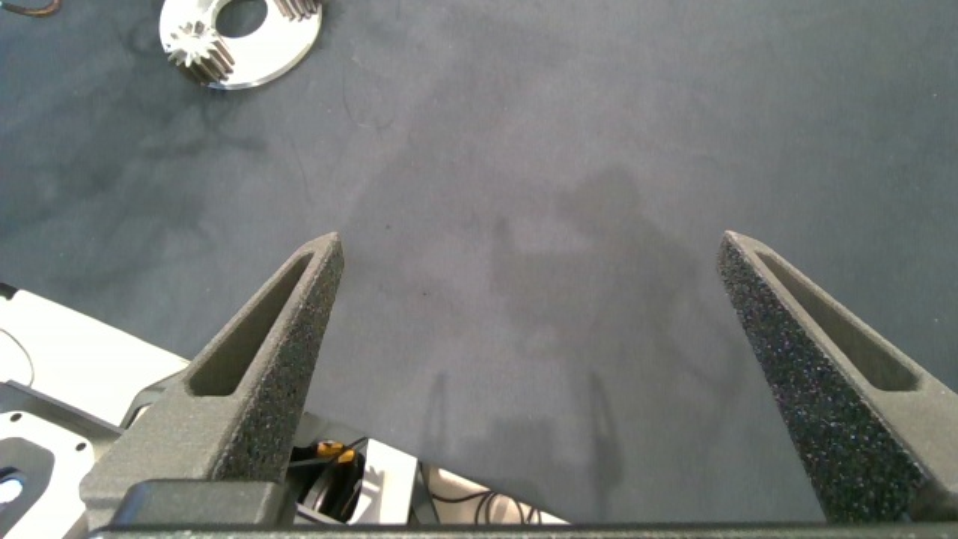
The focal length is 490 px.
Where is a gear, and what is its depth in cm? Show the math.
Location: (201, 57)
Edge pixels: (183, 71), (219, 35)
Span in the image = √((219 - 183)² + (71 - 35)²) = 51 px
Actual span ≈ 4.0 cm
Depth = focal length · actual span / span in the image = 490 · 4.0 / 51 = 38.4 cm
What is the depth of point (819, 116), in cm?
36.7
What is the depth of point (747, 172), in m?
0.358
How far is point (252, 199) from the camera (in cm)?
37.1
